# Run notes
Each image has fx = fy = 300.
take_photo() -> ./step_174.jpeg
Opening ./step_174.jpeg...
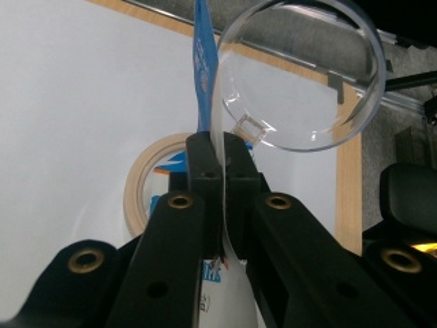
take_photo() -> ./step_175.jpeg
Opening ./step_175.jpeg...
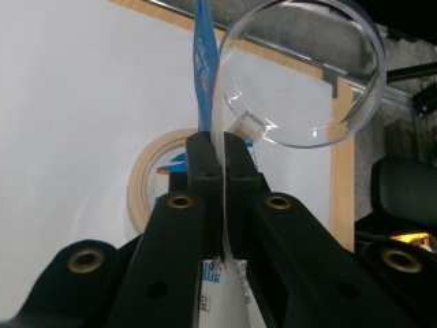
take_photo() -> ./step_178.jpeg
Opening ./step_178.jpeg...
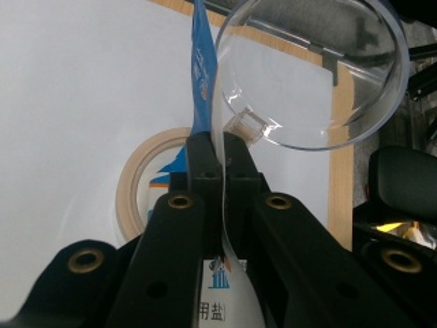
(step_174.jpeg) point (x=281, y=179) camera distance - 0.300 meters
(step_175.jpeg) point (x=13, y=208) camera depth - 0.213 meters
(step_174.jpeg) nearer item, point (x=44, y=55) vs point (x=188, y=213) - point (x=188, y=213)
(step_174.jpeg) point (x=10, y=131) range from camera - 0.235 meters
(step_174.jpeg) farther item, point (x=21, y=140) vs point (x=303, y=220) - point (x=21, y=140)
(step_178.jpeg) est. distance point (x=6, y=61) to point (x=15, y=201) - 0.119 meters
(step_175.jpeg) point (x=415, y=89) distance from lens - 1.470 meters
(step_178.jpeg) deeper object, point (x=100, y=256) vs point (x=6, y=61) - point (x=6, y=61)
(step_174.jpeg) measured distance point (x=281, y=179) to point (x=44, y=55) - 0.261 meters
